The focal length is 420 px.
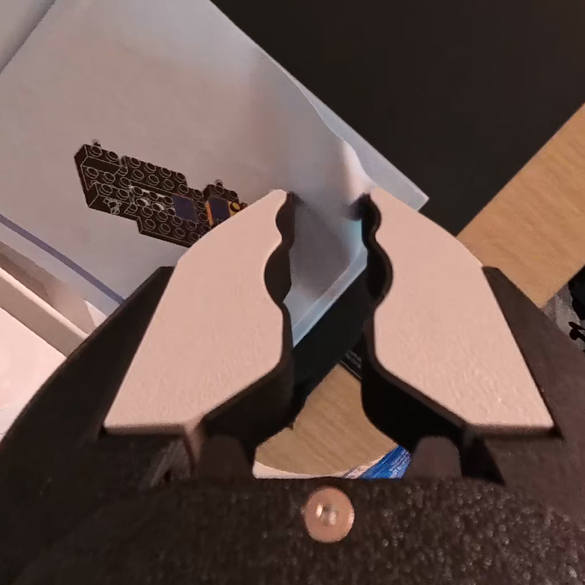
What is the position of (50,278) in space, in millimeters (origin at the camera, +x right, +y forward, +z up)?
(-78, 144, 7)

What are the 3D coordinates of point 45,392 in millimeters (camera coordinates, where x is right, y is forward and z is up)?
(-39, 75, -15)

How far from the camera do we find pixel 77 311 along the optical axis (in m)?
0.144

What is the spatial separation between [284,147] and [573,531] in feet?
0.359

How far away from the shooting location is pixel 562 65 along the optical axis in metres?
0.114

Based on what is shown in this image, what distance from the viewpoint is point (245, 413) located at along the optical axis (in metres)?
0.074

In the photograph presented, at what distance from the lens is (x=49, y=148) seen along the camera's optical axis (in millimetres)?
130

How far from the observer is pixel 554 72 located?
11.5 centimetres

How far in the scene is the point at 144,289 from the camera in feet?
0.302

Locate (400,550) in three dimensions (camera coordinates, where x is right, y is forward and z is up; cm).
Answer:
(1.2, 5.1, -2.8)

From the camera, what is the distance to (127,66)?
0.121m

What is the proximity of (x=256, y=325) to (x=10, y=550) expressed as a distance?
0.043 m

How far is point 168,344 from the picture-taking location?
0.081 m

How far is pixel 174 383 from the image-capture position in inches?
2.94

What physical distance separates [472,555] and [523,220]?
0.115m
